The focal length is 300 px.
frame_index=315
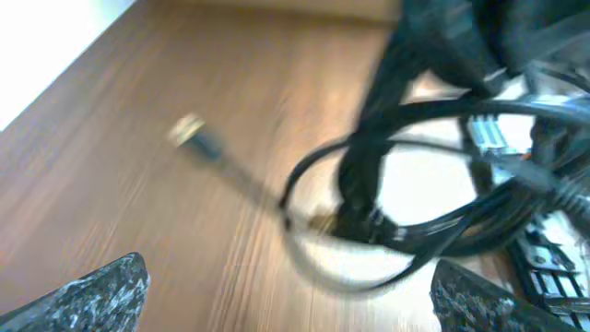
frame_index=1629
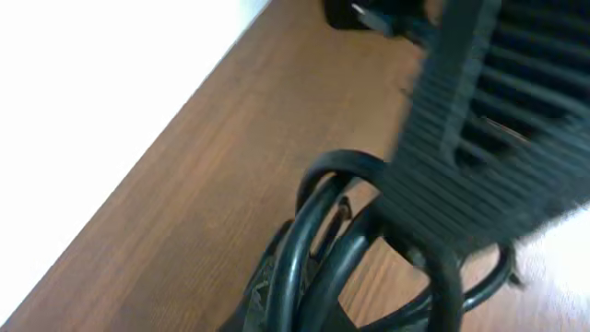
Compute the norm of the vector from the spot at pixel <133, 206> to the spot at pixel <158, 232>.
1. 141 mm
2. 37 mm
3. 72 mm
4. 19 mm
3

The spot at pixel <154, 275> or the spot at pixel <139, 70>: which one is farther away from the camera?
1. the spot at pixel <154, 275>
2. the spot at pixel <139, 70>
2

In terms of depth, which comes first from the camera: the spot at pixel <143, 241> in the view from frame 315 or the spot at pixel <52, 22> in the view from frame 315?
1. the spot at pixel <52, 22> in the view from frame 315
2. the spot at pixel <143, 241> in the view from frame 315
2

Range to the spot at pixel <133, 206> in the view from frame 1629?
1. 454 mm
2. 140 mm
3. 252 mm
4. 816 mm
1

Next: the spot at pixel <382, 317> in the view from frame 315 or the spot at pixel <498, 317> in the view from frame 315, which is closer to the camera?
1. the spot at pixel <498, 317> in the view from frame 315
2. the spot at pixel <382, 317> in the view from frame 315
1

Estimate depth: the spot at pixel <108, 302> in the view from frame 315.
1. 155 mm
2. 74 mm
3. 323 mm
2

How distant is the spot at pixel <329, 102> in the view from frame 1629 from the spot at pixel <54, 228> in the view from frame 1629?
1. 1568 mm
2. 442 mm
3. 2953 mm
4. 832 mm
2

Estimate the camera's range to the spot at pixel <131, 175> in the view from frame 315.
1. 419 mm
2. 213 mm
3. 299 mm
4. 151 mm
1

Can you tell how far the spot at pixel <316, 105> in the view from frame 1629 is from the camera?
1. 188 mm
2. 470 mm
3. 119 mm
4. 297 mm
2

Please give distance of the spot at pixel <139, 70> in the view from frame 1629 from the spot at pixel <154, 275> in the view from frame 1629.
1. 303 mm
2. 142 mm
1

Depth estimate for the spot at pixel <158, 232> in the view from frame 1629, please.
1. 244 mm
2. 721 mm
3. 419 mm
3

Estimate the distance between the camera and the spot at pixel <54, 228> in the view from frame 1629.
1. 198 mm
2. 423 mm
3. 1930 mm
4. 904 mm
2

